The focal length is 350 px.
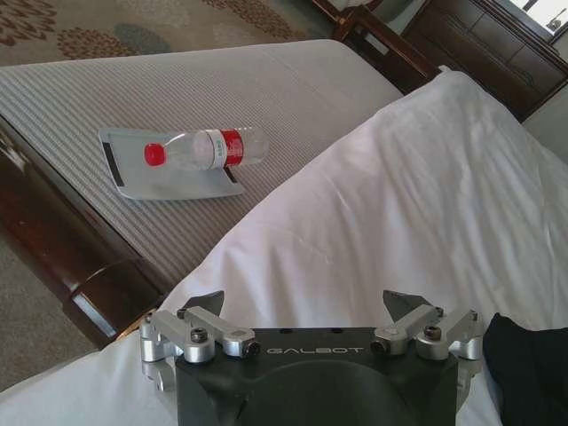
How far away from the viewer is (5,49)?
116.8 centimetres

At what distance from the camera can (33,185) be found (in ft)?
0.918

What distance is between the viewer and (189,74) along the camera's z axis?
76.1 centimetres

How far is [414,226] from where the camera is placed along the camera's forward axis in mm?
434

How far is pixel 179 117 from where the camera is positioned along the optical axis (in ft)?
2.130

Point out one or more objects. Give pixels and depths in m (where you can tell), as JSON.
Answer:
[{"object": "water bottle", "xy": [199, 148]}, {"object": "shirt", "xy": [532, 363], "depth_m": 0.349}]

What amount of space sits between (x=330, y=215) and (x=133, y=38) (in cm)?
162.3

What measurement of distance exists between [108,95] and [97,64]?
9.5 centimetres

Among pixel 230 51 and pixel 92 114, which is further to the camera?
pixel 230 51

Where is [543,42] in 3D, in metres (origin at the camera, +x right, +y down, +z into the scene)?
(1.727, -1.182, 2.336)

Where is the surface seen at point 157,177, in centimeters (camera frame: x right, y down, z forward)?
(-18.9, -6.0, 51.2)

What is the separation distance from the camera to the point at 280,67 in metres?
1.003

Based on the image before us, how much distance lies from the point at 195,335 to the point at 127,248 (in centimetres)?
19.9

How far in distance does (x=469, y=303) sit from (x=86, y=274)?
395 mm

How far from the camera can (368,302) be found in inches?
12.12

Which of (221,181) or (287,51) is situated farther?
(287,51)

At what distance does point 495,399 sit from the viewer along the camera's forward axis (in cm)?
32.0

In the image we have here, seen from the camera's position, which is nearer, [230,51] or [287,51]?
[230,51]
